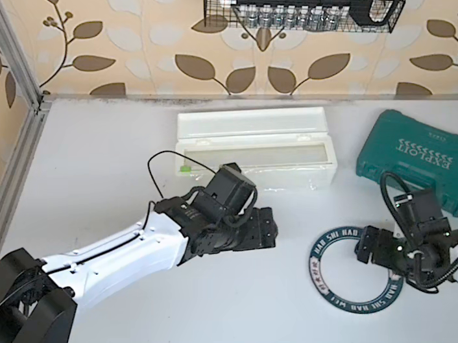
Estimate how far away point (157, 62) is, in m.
1.188
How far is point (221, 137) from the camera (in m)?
1.052
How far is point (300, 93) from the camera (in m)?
1.265
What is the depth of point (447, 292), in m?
0.734
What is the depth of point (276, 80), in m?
1.230
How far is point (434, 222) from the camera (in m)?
0.735
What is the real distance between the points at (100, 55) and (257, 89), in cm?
40.5
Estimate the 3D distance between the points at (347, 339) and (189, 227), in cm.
43.6
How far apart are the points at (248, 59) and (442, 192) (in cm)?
53.3
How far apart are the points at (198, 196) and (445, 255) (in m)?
0.352
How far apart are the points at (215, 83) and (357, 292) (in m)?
0.623
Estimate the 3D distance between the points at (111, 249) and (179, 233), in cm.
9.5
